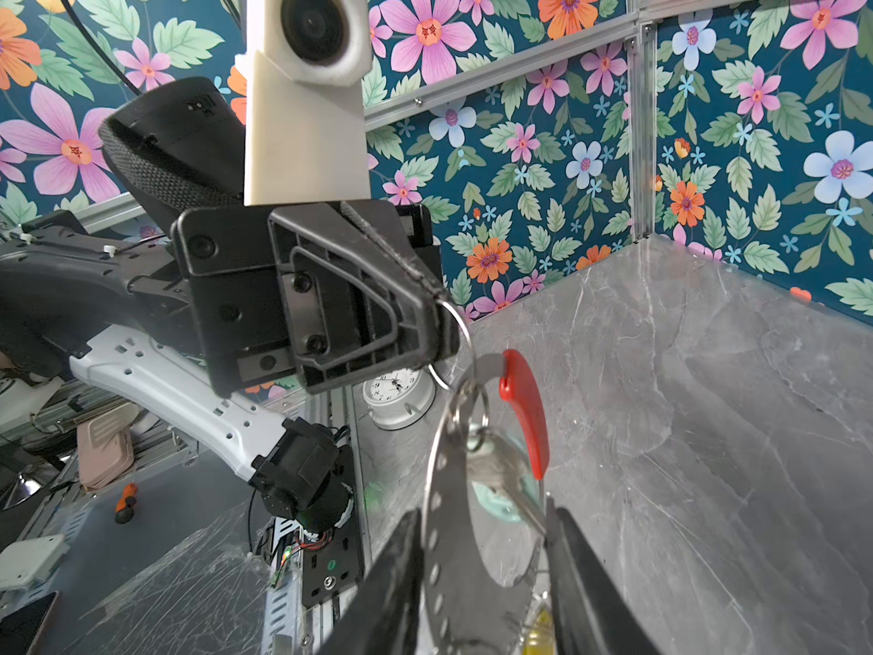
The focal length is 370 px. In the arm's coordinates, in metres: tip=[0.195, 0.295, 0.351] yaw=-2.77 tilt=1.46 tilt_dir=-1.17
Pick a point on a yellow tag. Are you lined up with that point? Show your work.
Yellow tag: pixel (538, 629)
Spot straight below the gripper: (479, 526)
Gap right in the picture: about 0.014 m
Gap up in the picture: about -0.026 m
Picture right, in the arm's axes = (cos(yaw), sin(yaw)) = (cos(-2.77), sin(-2.77)) = (-0.932, -0.363)
Picture up, in the arm's axes = (-sin(yaw), cos(yaw)) = (0.363, -0.932)
Move = gap right * picture right + gap up * picture up = 0.014 * (-0.932, -0.363) + (-0.026) * (0.363, -0.932) = (-0.022, 0.019) m
Target = tip + move = (0.195, 0.295) + (-0.022, 0.019) = (0.173, 0.314) m
Distance to move = sqrt((-0.022)^2 + 0.019^2) = 0.029 m
Lined up (within 0.02 m)? 0.029 >= 0.02, so no
